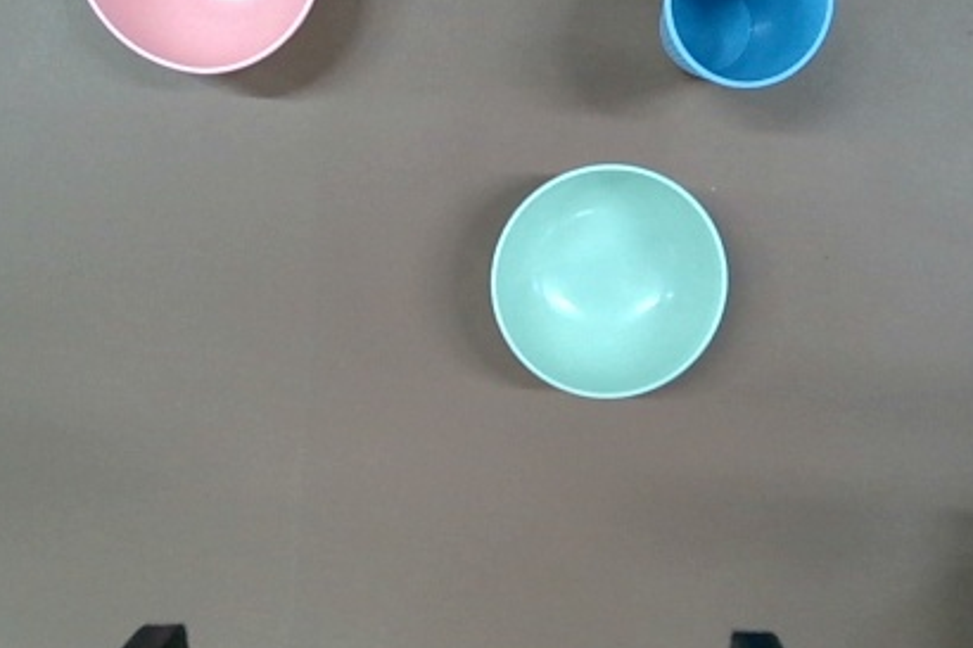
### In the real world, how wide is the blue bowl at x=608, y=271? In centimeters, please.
around 13.5 centimetres

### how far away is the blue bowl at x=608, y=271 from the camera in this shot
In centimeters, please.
around 57.1 centimetres

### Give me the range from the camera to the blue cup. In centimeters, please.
around 54.8 centimetres

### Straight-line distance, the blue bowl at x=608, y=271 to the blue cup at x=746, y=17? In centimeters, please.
around 17.3 centimetres

